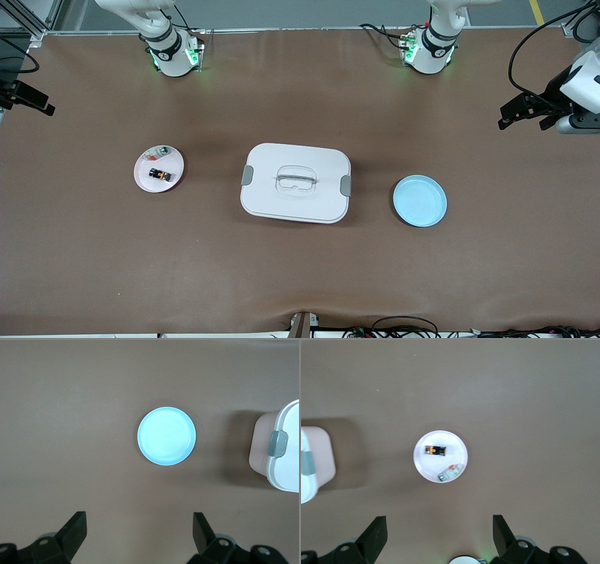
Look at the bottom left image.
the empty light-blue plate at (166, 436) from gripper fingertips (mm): 446
